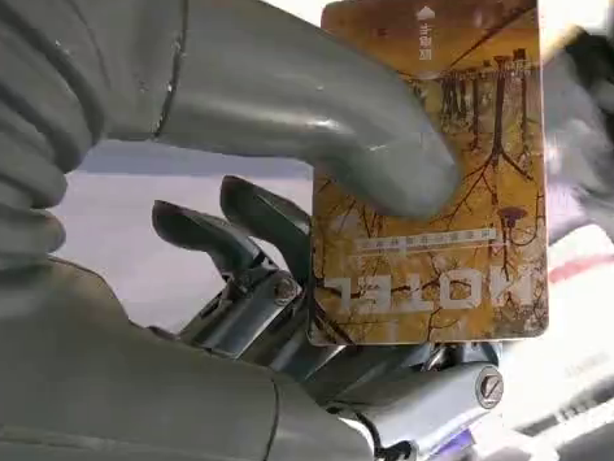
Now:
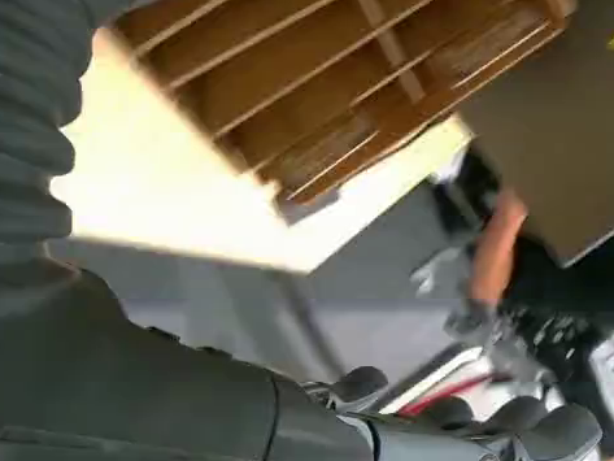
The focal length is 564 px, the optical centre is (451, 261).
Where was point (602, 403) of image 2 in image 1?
out of view
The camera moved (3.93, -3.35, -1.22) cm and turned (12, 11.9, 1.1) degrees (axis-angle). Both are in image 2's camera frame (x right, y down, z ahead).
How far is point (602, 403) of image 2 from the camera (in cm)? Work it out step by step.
Same point in image 1: out of view, so can't triangulate
Estimated depth ≈ 201.6 cm
